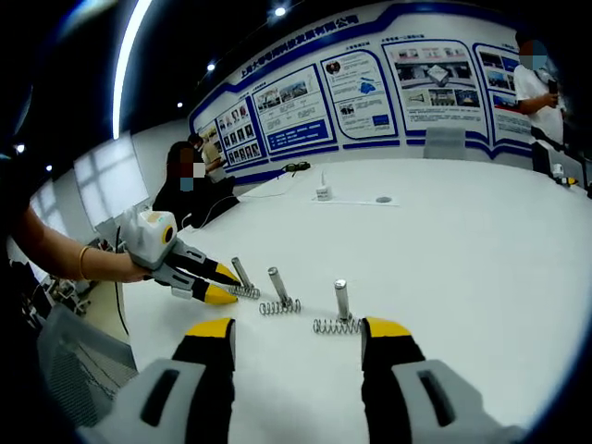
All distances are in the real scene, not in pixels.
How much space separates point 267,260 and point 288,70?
2661mm

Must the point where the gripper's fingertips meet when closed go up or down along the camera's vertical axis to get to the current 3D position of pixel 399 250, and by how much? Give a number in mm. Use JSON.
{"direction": "up", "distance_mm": 28}

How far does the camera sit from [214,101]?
2.939 metres

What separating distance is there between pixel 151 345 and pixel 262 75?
3137 mm

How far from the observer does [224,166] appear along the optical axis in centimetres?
379.5

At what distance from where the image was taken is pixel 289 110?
7.518 ft

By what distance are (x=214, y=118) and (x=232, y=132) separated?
2.179 feet

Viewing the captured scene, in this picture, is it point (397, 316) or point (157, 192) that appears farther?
point (157, 192)

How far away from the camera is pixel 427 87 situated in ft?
3.968

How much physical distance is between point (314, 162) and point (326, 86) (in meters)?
1.059

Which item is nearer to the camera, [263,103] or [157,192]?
[263,103]

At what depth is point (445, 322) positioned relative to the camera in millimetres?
146

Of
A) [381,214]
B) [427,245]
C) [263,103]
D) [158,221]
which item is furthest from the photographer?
[263,103]

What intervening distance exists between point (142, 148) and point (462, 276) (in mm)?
5180

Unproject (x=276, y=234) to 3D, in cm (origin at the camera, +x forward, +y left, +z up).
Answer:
(43.8, 5.3, -1.3)

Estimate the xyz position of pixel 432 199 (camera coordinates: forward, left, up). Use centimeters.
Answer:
(39.7, -33.0, 7.3)

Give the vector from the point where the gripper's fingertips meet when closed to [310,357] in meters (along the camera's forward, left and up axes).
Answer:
(0.041, -0.007, -0.069)

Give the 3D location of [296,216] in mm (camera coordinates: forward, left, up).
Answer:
(503, 8, 31)

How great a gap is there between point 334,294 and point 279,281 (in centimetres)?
7.3

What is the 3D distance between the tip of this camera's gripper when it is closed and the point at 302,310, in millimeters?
111

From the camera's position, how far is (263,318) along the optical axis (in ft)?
0.752

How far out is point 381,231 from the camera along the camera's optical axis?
1.113 ft

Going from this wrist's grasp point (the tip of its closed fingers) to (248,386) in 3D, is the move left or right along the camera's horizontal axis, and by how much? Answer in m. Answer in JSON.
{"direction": "left", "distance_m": 0.056}

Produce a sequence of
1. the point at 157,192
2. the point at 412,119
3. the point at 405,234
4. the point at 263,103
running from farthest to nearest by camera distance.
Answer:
the point at 157,192 > the point at 263,103 > the point at 412,119 > the point at 405,234

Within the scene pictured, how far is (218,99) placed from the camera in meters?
2.852

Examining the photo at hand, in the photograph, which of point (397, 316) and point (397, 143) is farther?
point (397, 143)

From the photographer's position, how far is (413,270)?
23.1cm
